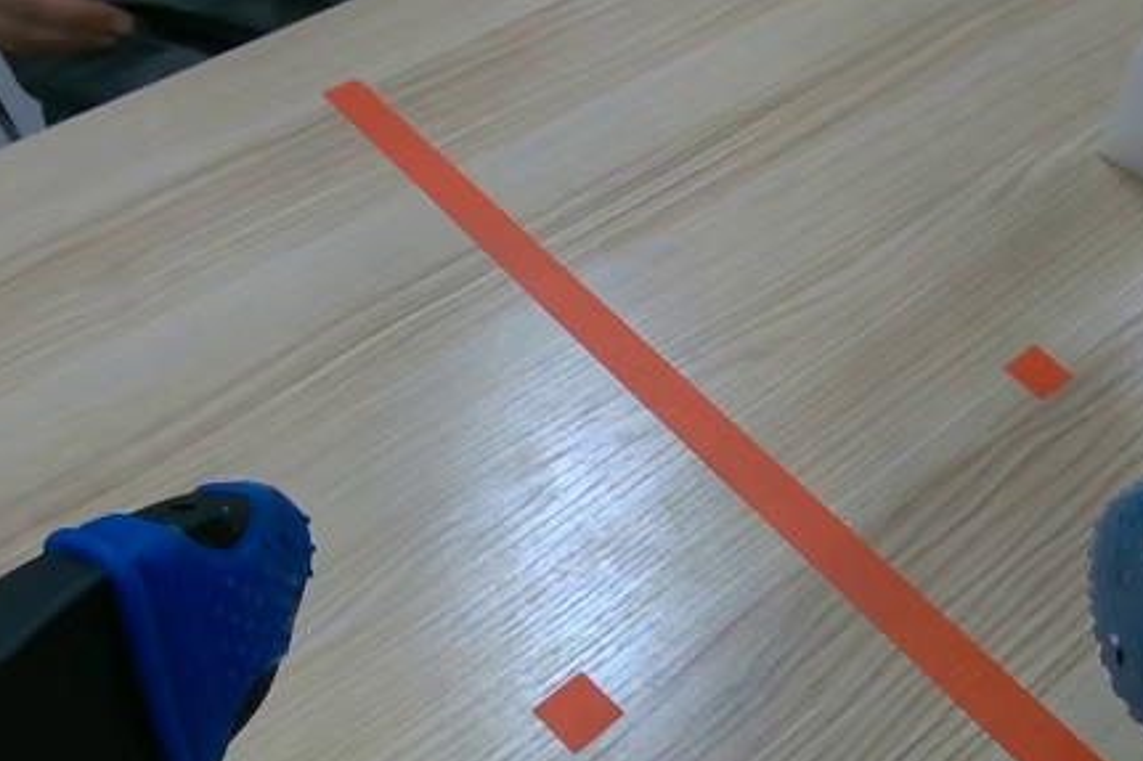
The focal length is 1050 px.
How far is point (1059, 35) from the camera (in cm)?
51.0
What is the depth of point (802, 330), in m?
0.404
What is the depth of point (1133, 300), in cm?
40.8
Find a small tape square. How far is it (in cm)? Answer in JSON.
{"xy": [579, 714], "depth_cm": 31.7}
